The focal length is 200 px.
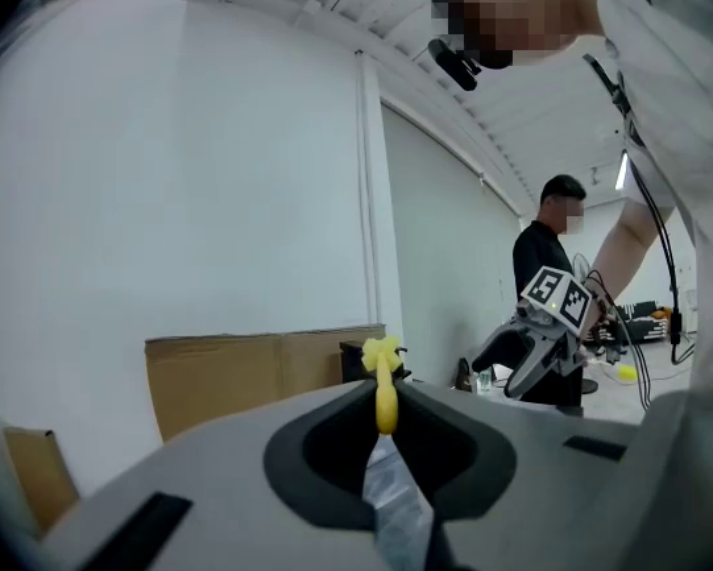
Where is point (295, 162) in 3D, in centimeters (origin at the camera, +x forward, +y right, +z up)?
(58.2, -20.3, 39.6)

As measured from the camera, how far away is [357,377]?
0.43m

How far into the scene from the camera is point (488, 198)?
82.59 inches

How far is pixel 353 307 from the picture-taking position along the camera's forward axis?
0.61 m

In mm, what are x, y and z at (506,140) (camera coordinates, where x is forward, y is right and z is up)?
(1740, 1822, 1839)

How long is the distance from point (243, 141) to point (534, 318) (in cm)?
82.1

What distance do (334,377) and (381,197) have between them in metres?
0.64

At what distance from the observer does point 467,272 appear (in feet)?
4.80

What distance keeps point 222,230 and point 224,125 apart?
0.36 metres

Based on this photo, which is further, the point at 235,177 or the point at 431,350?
the point at 431,350

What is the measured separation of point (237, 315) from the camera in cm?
43.4

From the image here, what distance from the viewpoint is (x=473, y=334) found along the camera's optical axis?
1.39 meters

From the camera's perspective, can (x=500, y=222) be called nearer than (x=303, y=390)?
No

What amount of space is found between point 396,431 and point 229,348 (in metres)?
0.43

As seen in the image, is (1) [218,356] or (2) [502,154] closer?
(1) [218,356]

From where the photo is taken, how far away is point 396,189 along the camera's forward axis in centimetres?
114.3

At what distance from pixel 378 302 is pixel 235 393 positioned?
46.8cm

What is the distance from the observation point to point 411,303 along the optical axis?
41.69 inches

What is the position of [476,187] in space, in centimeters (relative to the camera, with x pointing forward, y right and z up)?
(192.0, 136.3, 114.3)

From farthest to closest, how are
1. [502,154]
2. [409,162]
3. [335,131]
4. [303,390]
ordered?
[502,154]
[409,162]
[335,131]
[303,390]

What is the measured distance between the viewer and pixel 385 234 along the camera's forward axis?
702 mm

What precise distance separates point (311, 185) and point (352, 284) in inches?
13.65

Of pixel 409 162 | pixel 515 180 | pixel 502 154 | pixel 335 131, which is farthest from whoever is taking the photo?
pixel 515 180
